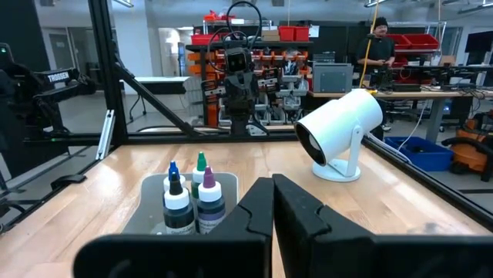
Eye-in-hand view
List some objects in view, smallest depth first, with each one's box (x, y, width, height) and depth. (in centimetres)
1. gray plastic bin: [122, 172, 117, 63], 39.6 cm
2. white projector lamp: [295, 89, 88, 93], 47.4 cm
3. red plastic bin: [278, 26, 18, 15], 210.4 cm
4. red plastic bin: [294, 27, 16, 15], 212.4 cm
5. gray metal box: [313, 62, 41, 31], 218.4 cm
6. orange vacuum cleaner: [442, 110, 51, 71], 219.5 cm
7. blue plastic crate: [384, 137, 70, 34], 226.7 cm
8. red plastic bin: [192, 34, 28, 11], 246.2 cm
9. red plastic bin: [395, 72, 38, 13], 264.8 cm
10. red plastic bin: [392, 56, 16, 12], 291.6 cm
11. red plastic bin: [404, 34, 35, 15], 309.5 cm

